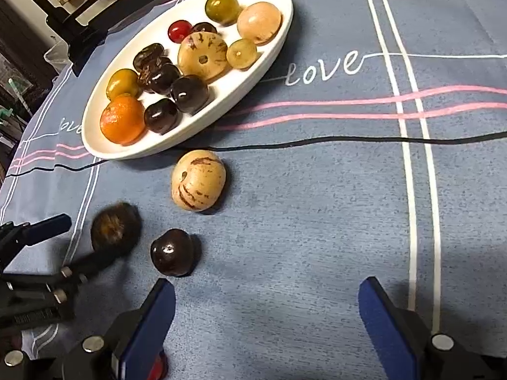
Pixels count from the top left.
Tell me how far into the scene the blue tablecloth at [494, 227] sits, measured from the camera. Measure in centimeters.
12.1 cm.
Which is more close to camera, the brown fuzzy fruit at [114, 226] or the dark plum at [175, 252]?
The dark plum.
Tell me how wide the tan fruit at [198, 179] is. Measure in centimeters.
3.8 cm.
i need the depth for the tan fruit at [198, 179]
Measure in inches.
7.2 in.
